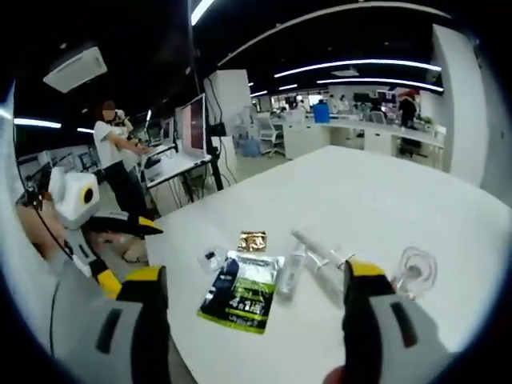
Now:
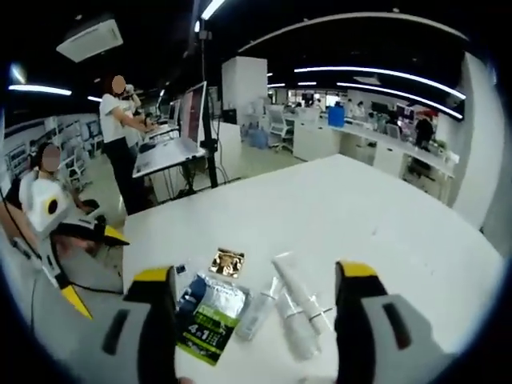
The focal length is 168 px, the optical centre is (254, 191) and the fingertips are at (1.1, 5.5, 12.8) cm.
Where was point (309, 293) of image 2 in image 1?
[330, 248]
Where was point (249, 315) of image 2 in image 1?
[285, 274]
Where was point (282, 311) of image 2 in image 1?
[311, 268]
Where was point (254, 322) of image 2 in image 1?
[292, 277]
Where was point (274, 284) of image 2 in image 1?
[300, 246]
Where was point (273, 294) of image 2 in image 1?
[301, 253]
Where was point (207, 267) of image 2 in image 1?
[235, 248]
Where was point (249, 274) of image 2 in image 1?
[274, 247]
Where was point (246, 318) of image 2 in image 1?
[283, 277]
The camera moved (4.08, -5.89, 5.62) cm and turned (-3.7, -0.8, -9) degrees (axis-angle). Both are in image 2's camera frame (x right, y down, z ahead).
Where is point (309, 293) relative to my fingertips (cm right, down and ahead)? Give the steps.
Match in image 1: (330, 248)
Lens distortion: too large to triangulate
Estimated depth ≈ 22.9 cm
Right of the camera ≈ 9.0 cm
Down from the camera ≈ 16.8 cm
Offset = (right, down, depth) − fingertips = (9.0, 16.8, 22.9) − (1.1, 5.5, 12.8) = (7.9, 11.3, 10.1) cm
Would the fingertips close on that exact spot? no
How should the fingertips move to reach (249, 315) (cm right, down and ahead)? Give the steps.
Match in image 1: (285, 274)
Lens distortion: too large to triangulate
Estimated depth ≈ 20.0 cm
Right of the camera ≈ -0.8 cm
Down from the camera ≈ 18.6 cm
Offset = (right, down, depth) − fingertips = (-0.8, 18.6, 20.0) − (1.1, 5.5, 12.8) = (-1.9, 13.1, 7.2) cm
Would the fingertips close on that exact spot? no
